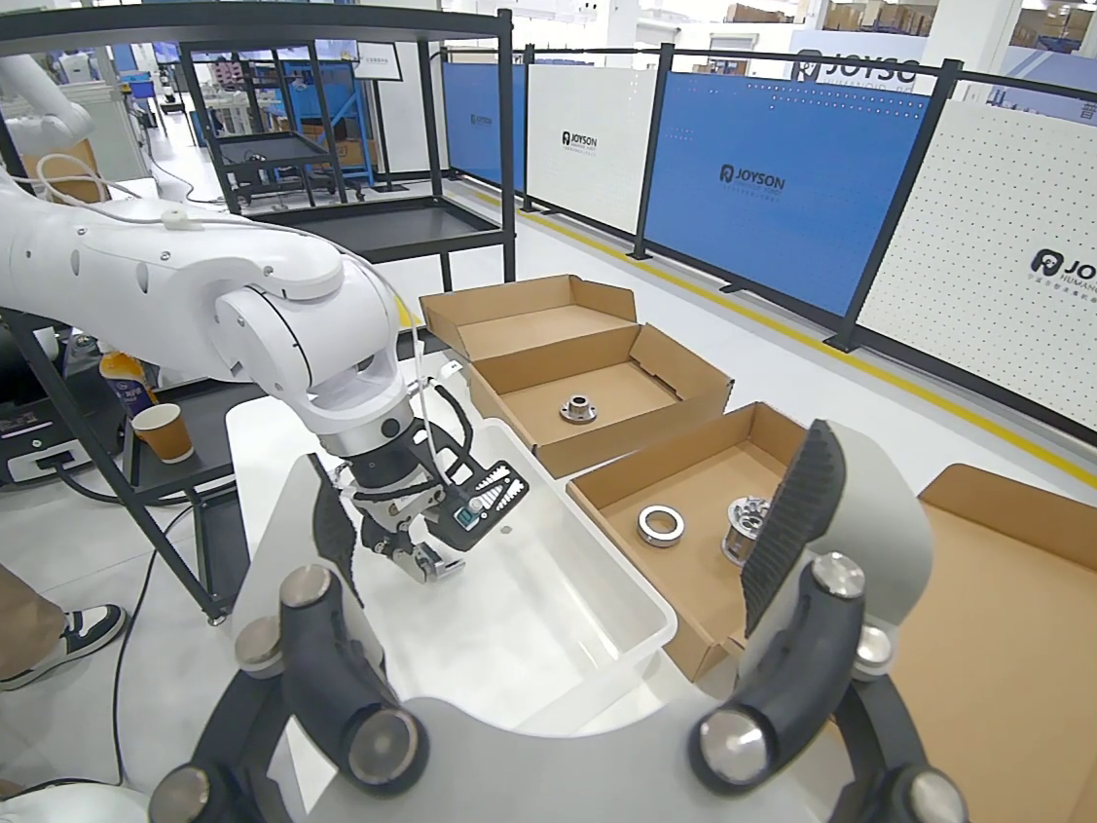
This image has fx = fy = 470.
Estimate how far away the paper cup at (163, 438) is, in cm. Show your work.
Actual size ≈ 10.9 cm
Opposite edges: (152, 406), (173, 464)
Apparent size = √((173 - 152)² + (464 - 406)²) = 62 px
Depth = focal length × actual size / apparent size = 470 × 10.9 / 62 = 82.6 cm
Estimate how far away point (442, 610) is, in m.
0.418
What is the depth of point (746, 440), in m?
0.639
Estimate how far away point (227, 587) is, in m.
0.936
